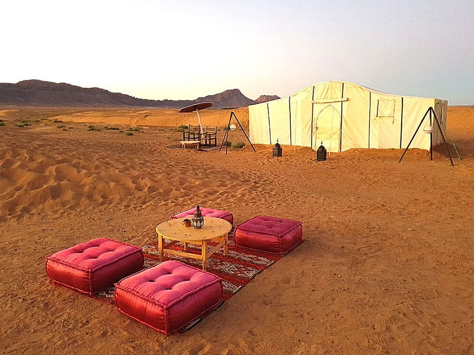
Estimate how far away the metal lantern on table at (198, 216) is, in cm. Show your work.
Edge pixels: (196, 204), (198, 228)
True size ≈ 31.7 cm
Size in the image = √((198 − 196)² + (228 − 204)²) = 24 px
Focal length ≈ 370 px
Depth = focal length × true size / size in the image = 370 × 31.7 / 24 = 488.7 cm
